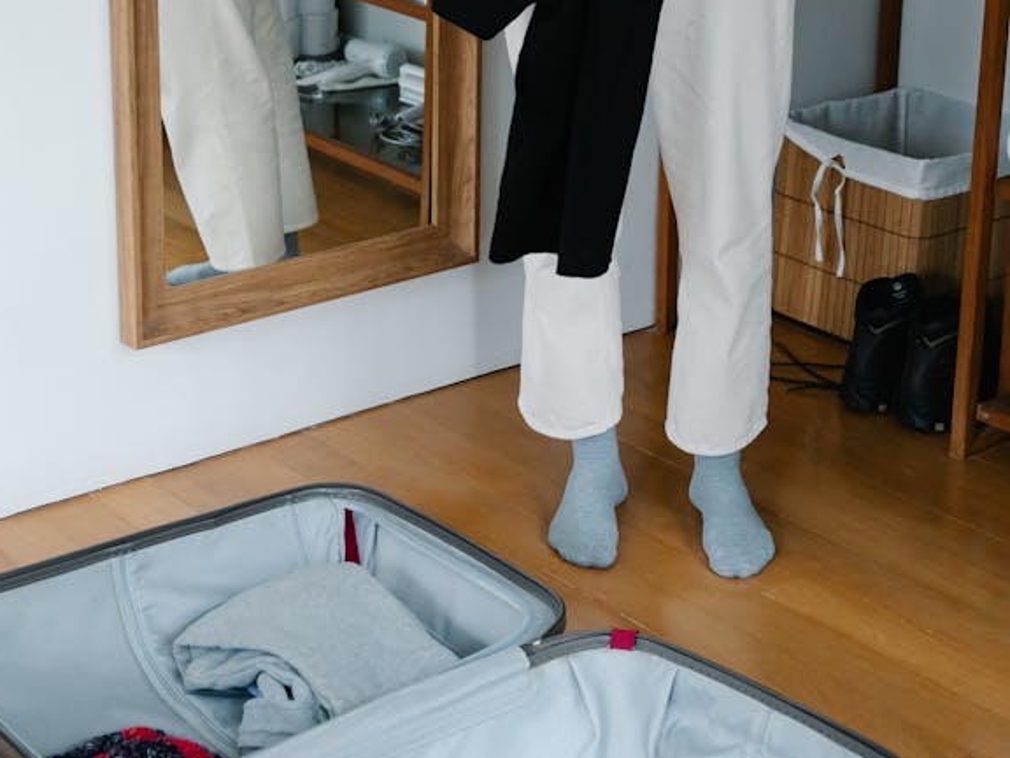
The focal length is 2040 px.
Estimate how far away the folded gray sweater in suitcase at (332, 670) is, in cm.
216.0
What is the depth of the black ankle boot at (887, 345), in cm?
291.2
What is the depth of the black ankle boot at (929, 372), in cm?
285.2
